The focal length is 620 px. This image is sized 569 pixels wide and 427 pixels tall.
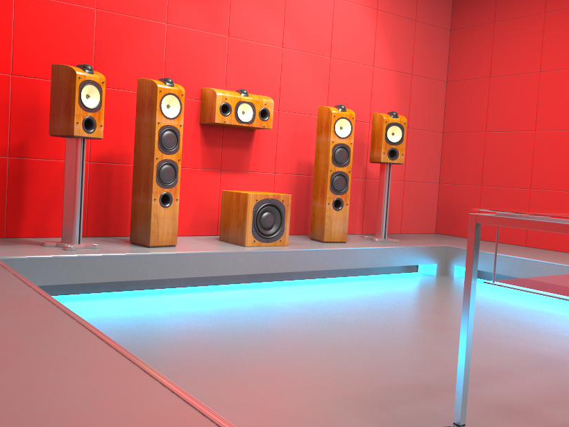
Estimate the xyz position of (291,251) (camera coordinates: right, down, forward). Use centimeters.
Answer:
(5, 25, 412)

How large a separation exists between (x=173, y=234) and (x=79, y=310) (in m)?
0.89

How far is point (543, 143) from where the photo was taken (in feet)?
17.1

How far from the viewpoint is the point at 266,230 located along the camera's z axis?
4.22 meters

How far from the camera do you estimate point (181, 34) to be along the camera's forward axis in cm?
436

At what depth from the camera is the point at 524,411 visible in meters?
2.10

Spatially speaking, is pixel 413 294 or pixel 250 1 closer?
pixel 413 294

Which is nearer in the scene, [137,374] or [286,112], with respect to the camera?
[137,374]

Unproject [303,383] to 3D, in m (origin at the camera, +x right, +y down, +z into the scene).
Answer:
(0.07, 0.62, 2.24)

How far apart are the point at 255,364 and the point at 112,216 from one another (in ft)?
6.99

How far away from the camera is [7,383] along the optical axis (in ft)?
4.51

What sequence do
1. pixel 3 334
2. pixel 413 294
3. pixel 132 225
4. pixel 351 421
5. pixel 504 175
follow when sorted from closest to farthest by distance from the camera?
pixel 3 334 → pixel 351 421 → pixel 132 225 → pixel 413 294 → pixel 504 175

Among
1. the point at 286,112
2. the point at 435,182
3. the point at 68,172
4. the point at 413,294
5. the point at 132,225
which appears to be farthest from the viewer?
the point at 435,182

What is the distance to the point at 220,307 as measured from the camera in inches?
133

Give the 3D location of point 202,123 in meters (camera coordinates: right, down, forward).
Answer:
(-0.60, -0.66, 4.51)

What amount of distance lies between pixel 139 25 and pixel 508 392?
326 centimetres

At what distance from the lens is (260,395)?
6.87 feet

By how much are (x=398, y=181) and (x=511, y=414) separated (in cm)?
385

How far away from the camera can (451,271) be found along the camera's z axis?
5.00 meters

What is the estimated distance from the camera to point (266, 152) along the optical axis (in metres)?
4.88

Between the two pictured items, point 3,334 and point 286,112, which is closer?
point 3,334

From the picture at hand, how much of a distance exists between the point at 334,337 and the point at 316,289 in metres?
1.21

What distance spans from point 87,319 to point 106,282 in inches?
25.5
